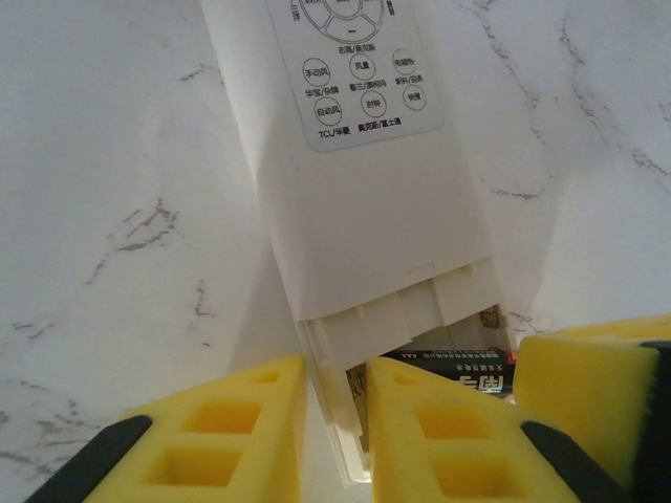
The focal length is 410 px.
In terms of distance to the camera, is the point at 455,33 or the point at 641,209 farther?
the point at 641,209

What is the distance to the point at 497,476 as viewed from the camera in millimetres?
58

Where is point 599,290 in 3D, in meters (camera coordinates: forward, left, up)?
(0.137, -0.089, -0.014)

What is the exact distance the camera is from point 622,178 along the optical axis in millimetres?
148

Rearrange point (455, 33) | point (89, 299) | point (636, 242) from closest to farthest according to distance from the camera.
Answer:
point (89, 299) < point (455, 33) < point (636, 242)

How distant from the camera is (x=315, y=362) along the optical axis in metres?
0.088

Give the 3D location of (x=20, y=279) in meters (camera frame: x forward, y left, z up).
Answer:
(0.078, 0.060, -0.006)

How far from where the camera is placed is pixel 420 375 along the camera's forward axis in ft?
0.262

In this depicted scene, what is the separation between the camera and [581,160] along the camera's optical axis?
5.53 inches

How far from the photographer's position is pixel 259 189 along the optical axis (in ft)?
0.285

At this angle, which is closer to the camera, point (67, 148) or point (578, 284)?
point (67, 148)

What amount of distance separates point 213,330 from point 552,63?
0.140 meters

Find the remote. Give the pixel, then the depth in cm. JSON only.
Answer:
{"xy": [367, 210], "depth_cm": 8.8}

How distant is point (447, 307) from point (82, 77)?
9.4cm

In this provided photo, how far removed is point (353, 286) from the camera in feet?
0.280

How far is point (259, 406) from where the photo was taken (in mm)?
69

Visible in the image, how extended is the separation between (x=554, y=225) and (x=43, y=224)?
0.456 ft

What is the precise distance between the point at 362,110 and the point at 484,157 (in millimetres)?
53
